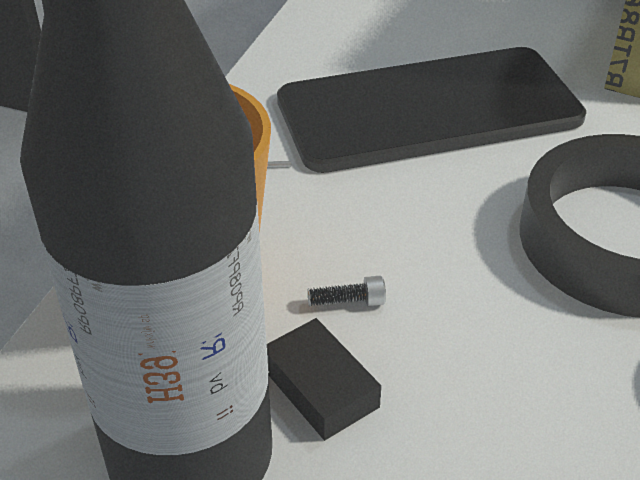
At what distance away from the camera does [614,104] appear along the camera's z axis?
493 millimetres

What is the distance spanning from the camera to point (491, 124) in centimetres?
46.6

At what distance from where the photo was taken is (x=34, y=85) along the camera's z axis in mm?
220

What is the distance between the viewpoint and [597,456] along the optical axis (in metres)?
0.331

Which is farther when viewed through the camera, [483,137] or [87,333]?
[483,137]

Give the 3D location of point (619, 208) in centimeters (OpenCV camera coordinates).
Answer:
(14.0, -1.5, 43.1)

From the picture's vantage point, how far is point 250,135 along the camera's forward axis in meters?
0.241

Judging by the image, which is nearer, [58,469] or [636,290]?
[58,469]

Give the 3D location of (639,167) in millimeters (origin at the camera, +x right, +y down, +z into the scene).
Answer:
(150, -34, 433)

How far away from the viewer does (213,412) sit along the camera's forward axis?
0.910ft

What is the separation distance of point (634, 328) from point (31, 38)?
1.635 metres

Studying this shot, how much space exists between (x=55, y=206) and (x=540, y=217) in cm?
23.0

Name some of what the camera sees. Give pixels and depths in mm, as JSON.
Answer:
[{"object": "block", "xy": [322, 378], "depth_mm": 341}]

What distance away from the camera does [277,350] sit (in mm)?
351

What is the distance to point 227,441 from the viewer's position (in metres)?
0.291

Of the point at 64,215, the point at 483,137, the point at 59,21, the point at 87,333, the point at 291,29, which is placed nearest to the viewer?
the point at 59,21

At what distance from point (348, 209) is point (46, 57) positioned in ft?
0.770

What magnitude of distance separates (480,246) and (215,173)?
0.696ft
